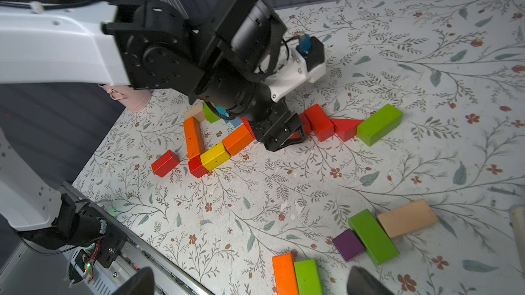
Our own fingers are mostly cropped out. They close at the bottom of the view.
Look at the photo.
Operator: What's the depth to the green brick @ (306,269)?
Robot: About 10.9 in
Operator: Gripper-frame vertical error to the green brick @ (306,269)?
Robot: Down: 6.2 in
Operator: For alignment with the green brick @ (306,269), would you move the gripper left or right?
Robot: Right
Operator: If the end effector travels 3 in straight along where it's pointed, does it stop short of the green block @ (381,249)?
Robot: Yes
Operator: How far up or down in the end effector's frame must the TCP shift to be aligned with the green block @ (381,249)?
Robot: Down: 4.6 in
